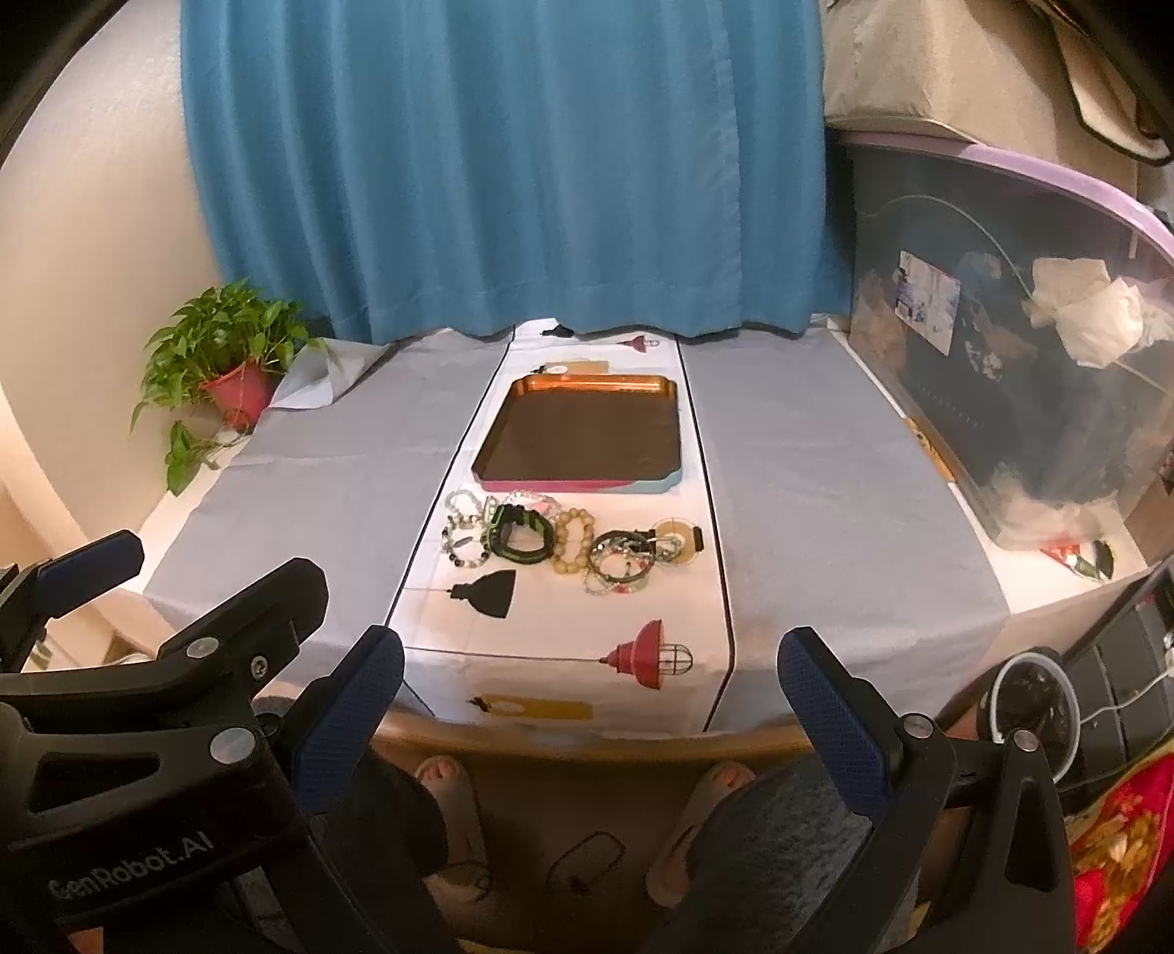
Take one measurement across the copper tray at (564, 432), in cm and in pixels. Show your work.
True size: about 26.1 cm
Opposite edges: (488, 433), (679, 433)
Size in pixels = 679 - 488 = 191 px
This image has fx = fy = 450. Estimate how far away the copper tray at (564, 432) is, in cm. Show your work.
Distance from the camera = focal length * true size / size in pixels = 450 * 26.1 / 191 = 61.5 cm
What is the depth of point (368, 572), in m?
0.454
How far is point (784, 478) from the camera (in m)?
0.509
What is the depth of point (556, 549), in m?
0.456
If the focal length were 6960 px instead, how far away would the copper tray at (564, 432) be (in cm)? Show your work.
Distance from the camera = focal length * true size / size in pixels = 6960 * 26.1 / 191 = 951.1 cm
